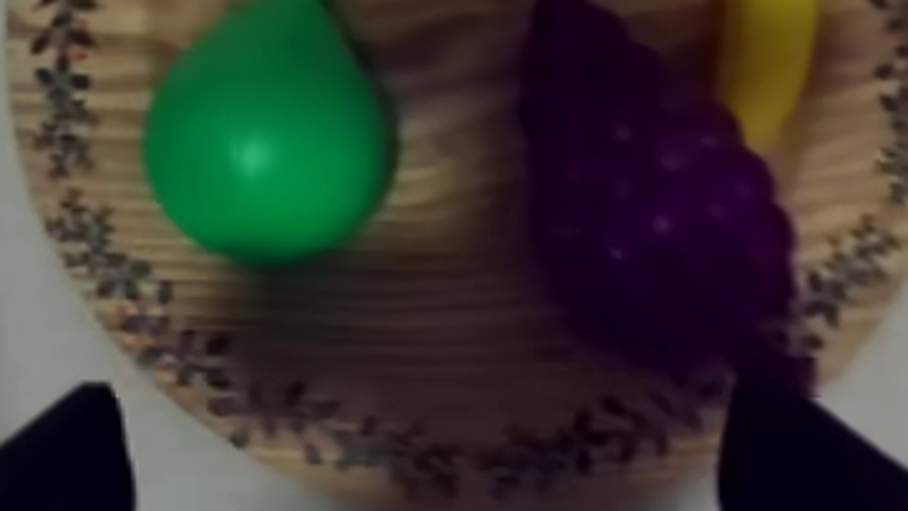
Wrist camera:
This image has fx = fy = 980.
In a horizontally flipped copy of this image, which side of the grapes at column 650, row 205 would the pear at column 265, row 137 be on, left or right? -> Right
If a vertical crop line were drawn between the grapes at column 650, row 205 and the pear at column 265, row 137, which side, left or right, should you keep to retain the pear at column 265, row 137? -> Left
